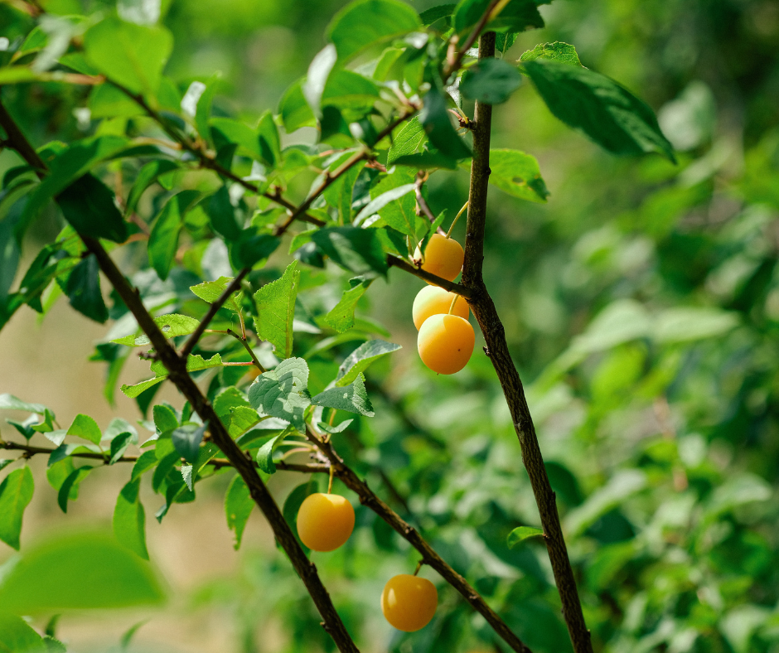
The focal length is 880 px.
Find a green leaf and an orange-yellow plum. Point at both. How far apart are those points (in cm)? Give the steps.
Green leaf: pixel (598, 108), depth ~ 32.4 cm
Orange-yellow plum: pixel (325, 521), depth ~ 40.3 cm
Offset in the image plane ~ 20.1 cm
Depth offset = 40.3 - 32.4 = 7.9 cm
Total distance = sqrt(offset in the image plane**2 + depth offset**2) = sqrt(20.1**2 + 7.9**2) = 21.6 cm
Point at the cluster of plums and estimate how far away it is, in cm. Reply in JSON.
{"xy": [442, 310], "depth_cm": 41.0}
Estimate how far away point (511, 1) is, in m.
0.33
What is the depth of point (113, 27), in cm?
29.2
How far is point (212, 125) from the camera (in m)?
0.34
